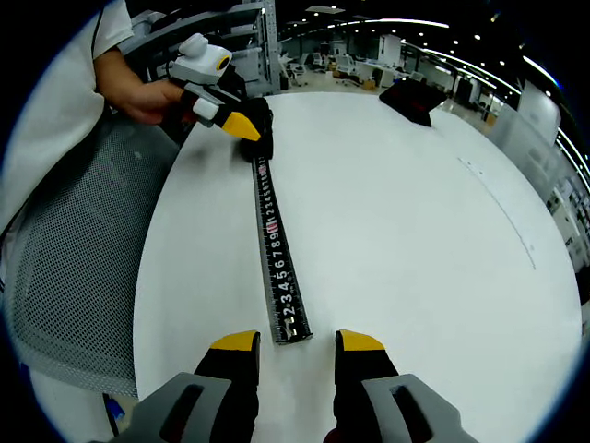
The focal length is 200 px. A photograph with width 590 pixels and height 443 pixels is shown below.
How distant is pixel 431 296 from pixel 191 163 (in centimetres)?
37.1

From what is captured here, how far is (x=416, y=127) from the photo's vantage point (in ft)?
1.134

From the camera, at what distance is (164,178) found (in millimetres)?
282

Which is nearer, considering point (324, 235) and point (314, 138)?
point (324, 235)

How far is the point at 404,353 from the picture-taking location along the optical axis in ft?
0.392

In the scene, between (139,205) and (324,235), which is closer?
(324,235)

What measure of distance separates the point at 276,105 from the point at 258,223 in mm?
384

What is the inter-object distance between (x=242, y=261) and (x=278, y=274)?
0.041 metres

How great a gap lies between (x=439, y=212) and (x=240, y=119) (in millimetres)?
268

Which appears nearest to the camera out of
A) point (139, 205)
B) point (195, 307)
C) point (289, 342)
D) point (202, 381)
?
point (202, 381)

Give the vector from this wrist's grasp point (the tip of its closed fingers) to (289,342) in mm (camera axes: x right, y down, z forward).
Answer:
(-9, 16, -1)

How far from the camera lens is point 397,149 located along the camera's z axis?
10.93 inches

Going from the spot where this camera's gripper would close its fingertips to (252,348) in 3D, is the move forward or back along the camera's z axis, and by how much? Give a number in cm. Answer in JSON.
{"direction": "back", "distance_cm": 4.0}

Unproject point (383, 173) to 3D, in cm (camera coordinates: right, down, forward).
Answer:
(11.8, -8.2, 23.9)

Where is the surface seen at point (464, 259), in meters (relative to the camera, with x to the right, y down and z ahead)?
(0.191, 0.029, 0.162)

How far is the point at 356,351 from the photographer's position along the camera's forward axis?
7.7 centimetres

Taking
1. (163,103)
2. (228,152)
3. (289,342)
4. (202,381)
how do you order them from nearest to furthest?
(202,381), (289,342), (163,103), (228,152)

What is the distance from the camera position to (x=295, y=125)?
0.324 m

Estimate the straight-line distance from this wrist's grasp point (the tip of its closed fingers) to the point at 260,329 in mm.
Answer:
37

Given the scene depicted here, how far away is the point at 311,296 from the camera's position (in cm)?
15.2

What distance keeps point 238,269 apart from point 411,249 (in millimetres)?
169

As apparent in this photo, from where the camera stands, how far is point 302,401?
10.5 cm

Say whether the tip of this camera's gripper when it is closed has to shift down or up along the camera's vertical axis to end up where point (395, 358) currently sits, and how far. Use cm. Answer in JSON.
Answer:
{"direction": "down", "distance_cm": 3.7}

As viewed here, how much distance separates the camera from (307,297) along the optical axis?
0.499 ft

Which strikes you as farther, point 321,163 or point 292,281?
point 321,163

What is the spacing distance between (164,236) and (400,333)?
0.260 metres

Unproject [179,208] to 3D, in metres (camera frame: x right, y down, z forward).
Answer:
(-0.150, -0.033, 0.216)
